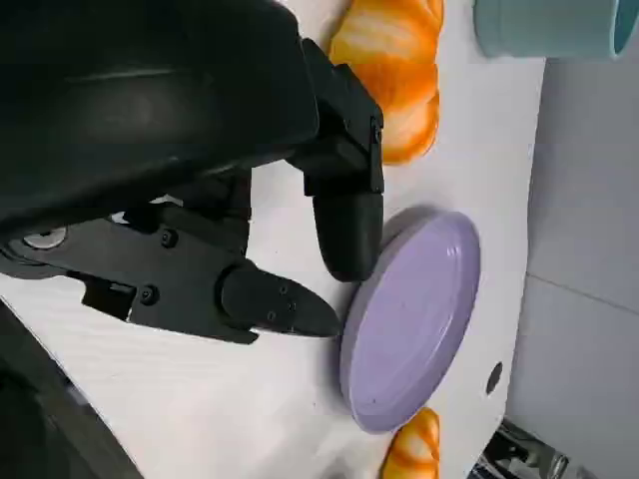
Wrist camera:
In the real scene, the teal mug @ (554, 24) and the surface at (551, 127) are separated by 22.3 cm, point to point.
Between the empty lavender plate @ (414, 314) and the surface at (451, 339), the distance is 6.2 cm.
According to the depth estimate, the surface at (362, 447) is 36.0 cm from the camera.
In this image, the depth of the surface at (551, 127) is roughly 44.2 cm.
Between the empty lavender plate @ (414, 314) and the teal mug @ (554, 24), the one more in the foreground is the teal mug.
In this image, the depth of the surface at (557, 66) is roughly 41.4 cm.
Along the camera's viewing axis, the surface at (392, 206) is 28.6 cm out.
